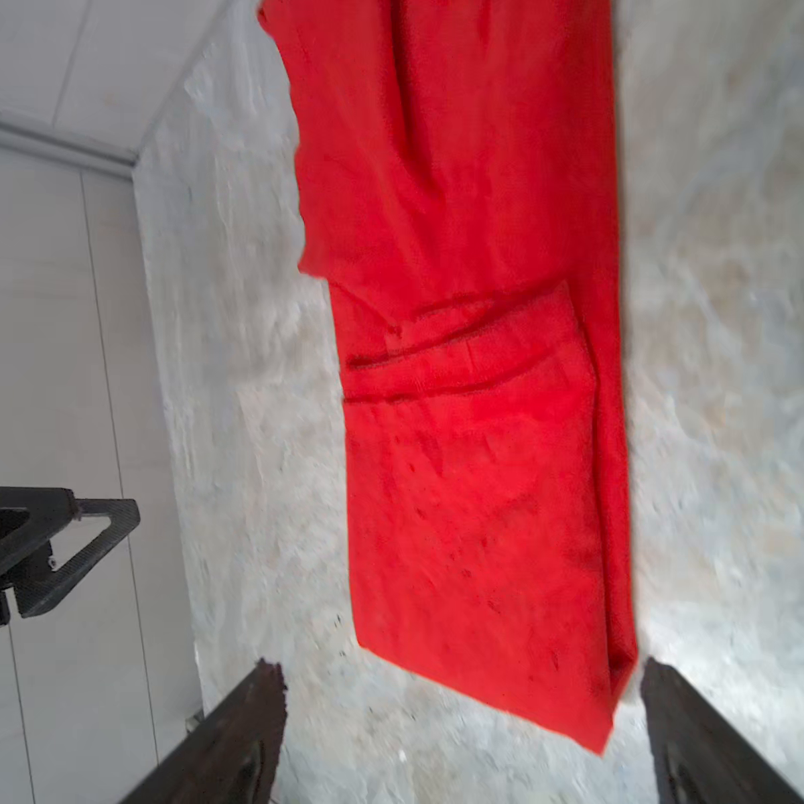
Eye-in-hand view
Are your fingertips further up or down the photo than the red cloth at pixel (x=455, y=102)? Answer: down
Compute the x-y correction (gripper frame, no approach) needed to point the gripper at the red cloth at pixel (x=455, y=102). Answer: left by 0.1 cm, then up by 12.4 cm
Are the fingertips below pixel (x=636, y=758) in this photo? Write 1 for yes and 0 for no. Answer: 0
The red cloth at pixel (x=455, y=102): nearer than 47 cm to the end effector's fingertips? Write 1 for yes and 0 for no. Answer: 1
